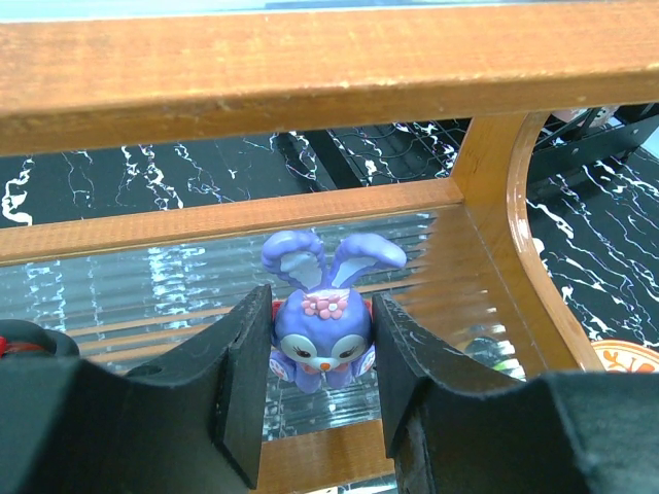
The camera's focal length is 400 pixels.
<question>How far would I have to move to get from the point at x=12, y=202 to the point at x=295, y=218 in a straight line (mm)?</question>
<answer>371 mm.</answer>
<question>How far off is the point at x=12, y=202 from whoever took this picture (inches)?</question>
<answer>16.3 in.</answer>
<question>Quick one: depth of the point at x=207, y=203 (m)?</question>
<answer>0.426 m.</answer>
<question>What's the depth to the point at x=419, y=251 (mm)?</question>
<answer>215 mm.</answer>
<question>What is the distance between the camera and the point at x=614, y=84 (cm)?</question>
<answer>7.0 cm.</answer>
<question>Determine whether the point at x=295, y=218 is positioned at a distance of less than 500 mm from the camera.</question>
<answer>Yes.</answer>
